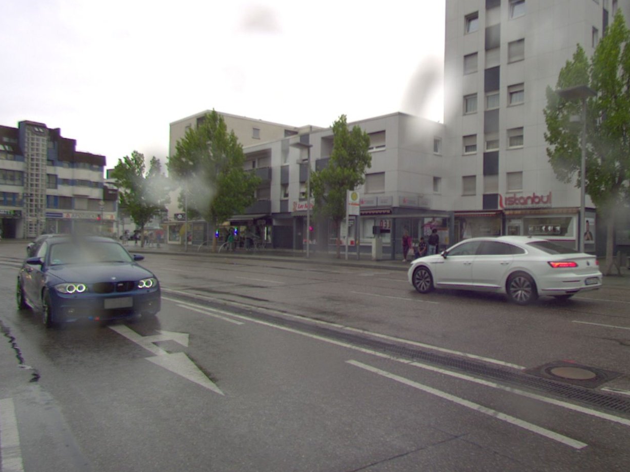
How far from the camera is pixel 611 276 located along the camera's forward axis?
909 cm

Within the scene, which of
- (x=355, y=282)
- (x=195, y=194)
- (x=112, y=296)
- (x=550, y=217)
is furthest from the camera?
(x=195, y=194)

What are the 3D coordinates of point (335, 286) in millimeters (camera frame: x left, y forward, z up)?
(-629, 14870, -1432)

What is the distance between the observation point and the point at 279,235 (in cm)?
4438

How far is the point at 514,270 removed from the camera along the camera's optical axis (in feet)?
33.9

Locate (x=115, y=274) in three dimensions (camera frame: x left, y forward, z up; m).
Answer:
(3.38, 9.18, -0.63)

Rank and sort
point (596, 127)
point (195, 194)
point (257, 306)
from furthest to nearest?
point (195, 194)
point (596, 127)
point (257, 306)

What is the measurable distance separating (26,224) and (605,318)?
284 feet

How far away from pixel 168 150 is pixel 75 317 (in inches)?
2325

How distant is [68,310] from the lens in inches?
349

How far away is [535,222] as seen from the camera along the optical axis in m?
34.1

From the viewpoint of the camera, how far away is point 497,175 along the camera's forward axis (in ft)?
107

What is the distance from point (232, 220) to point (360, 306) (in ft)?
101

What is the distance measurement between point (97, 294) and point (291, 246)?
3605 cm

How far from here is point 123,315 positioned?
9266mm

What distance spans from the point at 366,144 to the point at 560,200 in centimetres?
1200

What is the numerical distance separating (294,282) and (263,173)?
96.8ft

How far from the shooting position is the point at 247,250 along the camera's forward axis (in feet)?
150

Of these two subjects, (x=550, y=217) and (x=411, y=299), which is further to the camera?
(x=550, y=217)

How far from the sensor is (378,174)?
34200mm

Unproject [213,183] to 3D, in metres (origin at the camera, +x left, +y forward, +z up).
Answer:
(8.35, 43.86, 4.29)

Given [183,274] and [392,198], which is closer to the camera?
[183,274]

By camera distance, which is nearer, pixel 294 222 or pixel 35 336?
pixel 35 336
